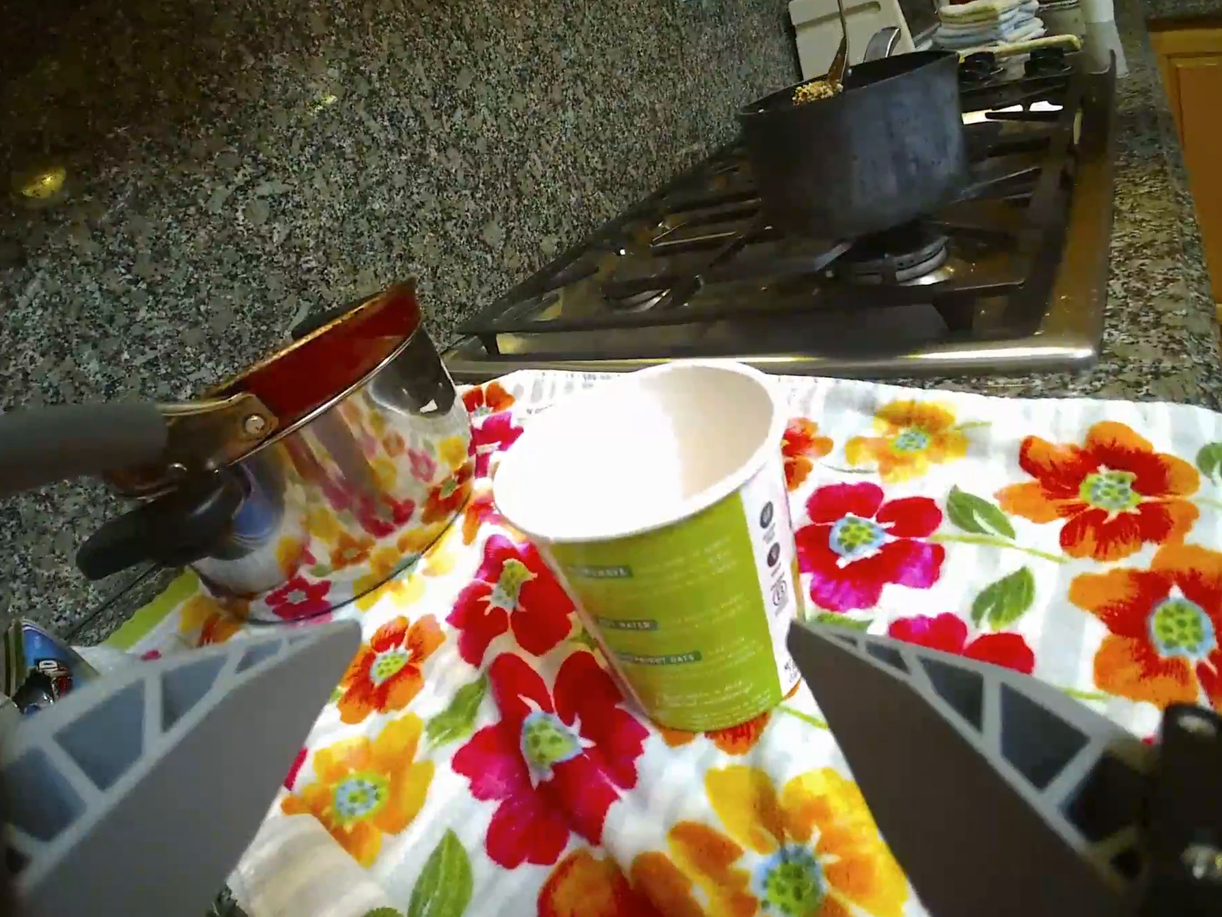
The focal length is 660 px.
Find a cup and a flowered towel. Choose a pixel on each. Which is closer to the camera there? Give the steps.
Cup: at (647, 483), depth ≈ 22.7 cm
Flowered towel: at (532, 902), depth ≈ 17.9 cm
Comparison: 17.9 < 22.7
Closer to the camera: flowered towel
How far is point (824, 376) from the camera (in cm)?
36.7
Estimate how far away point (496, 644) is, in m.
0.27
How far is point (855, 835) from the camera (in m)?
0.16
